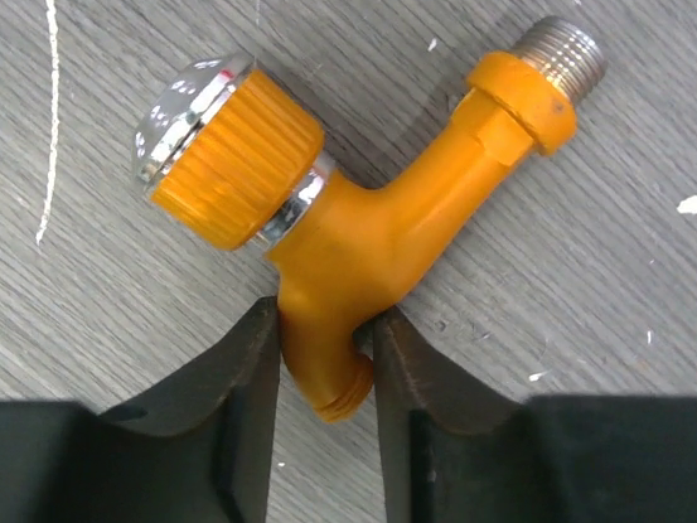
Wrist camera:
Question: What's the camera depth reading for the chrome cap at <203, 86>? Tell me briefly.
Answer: Estimated at 10.9 cm.

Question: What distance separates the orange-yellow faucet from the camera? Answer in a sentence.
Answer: It's 11.0 cm away.

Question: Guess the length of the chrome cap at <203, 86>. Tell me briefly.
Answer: About 3.1 cm, I think.

